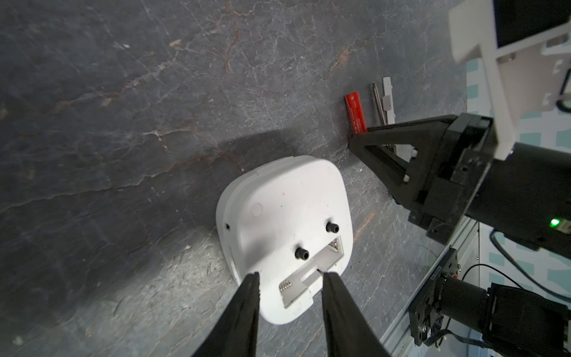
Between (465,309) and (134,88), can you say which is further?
(465,309)

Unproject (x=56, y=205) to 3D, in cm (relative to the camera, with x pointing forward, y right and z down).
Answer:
(9.1, -10.6, 1.4)

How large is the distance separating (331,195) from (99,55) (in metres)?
0.156

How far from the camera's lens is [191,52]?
12.0 cm

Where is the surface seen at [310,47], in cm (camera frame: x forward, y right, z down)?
(17.5, 2.0, -10.3)

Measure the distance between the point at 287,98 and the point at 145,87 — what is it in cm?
9.6

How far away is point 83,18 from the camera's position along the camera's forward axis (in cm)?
9.3

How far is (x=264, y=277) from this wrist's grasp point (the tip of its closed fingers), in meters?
0.038

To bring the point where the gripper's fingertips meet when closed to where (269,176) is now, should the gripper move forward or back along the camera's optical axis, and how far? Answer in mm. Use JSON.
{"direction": "forward", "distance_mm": 36}

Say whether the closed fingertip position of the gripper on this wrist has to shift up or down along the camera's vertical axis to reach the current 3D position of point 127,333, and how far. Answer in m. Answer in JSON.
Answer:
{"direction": "down", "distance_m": 0.031}

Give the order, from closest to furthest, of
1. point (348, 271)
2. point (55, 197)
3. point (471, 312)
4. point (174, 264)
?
1. point (55, 197)
2. point (174, 264)
3. point (348, 271)
4. point (471, 312)

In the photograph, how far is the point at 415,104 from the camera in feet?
0.980

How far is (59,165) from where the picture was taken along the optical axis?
0.091 meters

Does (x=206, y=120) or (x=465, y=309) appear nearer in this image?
(x=206, y=120)

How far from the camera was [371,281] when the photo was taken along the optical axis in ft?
0.811

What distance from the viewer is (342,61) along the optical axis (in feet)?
0.654

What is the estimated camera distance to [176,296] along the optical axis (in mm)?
121

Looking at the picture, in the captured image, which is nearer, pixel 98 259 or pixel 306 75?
pixel 98 259

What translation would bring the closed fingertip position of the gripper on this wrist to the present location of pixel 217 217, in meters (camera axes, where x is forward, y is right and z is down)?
(0.037, -0.046, -0.023)

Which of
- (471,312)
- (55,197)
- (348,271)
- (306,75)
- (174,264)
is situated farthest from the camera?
(471,312)

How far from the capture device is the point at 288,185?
133 mm

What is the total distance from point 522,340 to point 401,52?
38.6 centimetres

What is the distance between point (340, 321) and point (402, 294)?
30.3 centimetres

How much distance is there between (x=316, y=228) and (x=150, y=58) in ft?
0.469

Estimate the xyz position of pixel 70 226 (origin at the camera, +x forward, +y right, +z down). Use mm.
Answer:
(94, -102, 24)

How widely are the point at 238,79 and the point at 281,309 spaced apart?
0.153 metres

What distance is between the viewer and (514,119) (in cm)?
11.9
